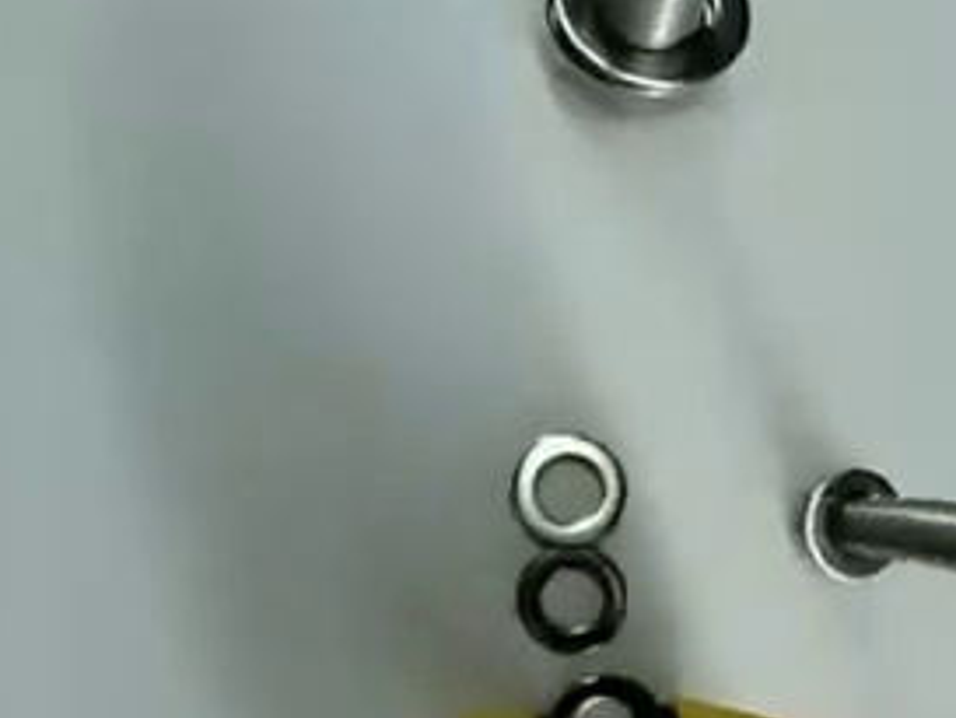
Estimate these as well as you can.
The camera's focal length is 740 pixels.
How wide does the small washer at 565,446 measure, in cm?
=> 1.9 centimeters
